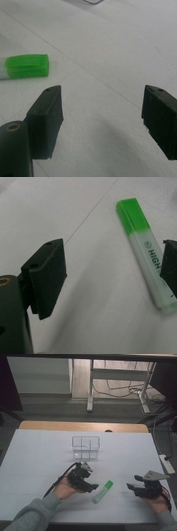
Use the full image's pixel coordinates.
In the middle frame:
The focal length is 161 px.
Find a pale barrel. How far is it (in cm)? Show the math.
Pixel: (153, 265)
Edges: (126, 199), (171, 312)
Size in the image = sqrt((171 - 126)**2 + (312 - 199)**2) = 122 px
True size ~ 12.0 cm
Distance = focal length * true size / size in the image = 161 * 12.0 / 122 = 15.8 cm
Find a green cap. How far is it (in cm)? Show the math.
Pixel: (132, 214)
Edges: (122, 221), (141, 210)
Size in the image = sqrt((141 - 122)**2 + (221 - 210)**2) = 22 px
True size ~ 2.3 cm
Distance = focal length * true size / size in the image = 161 * 2.3 / 22 = 16.8 cm
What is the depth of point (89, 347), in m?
0.13
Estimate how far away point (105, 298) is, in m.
0.15
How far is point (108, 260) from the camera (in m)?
0.16
